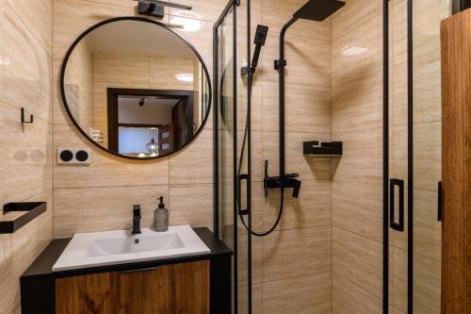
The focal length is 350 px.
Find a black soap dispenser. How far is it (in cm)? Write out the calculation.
Position in the image: (161, 217)
Opposite edges: (161, 196), (161, 231)
Size in the image = 231 - 196 = 35 px
Real size ≈ 14.9 cm
Distance = focal length · real size / size in the image = 350 · 14.9 / 35 = 149.0 cm
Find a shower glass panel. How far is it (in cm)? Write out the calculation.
Position in the image: (224, 133)
Opposite edges: (224, 11), (233, 305)
Size in the image = √((233 - 224)² + (305 - 11)²) = 294 px
Real size ≈ 128.3 cm
Distance = focal length · real size / size in the image = 350 · 128.3 / 294 = 152.7 cm
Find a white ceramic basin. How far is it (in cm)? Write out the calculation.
Position in the image: (128, 248)
Opposite edges: (60, 256), (202, 240)
Size in the image = √((202 - 60)² + (256 - 240)²) = 143 px
Real size ≈ 56.4 cm
Distance = focal length · real size / size in the image = 350 · 56.4 / 143 = 138.0 cm
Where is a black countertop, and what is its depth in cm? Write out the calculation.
Position in the image: (61, 244)
Opposite edges: (27, 269), (231, 250)
Size in the image = √((231 - 27)² + (269 - 250)²) = 205 px
Real size ≈ 74.8 cm
Distance = focal length · real size / size in the image = 350 · 74.8 / 205 = 127.7 cm
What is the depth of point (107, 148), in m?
1.499
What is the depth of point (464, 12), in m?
0.964
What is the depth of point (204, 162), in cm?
164.2
